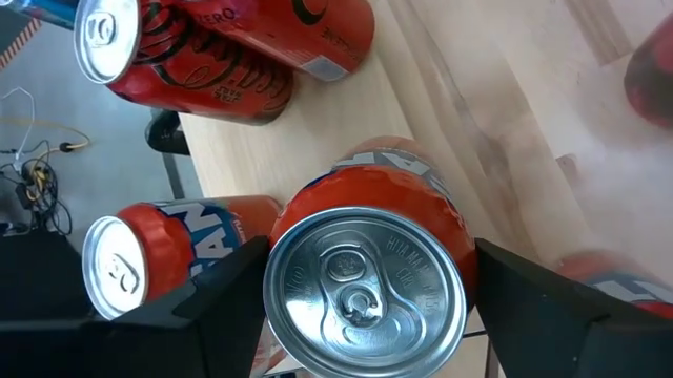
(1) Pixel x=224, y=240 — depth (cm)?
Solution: About 19.5 cm.
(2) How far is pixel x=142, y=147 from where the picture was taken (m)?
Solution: About 1.747 m.
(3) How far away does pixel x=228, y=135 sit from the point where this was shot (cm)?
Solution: About 29.5 cm.
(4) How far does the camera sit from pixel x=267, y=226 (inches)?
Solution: About 9.3 in.
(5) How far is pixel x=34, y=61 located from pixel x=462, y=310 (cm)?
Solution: About 306.6 cm.
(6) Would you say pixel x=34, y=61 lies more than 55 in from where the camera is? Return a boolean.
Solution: True
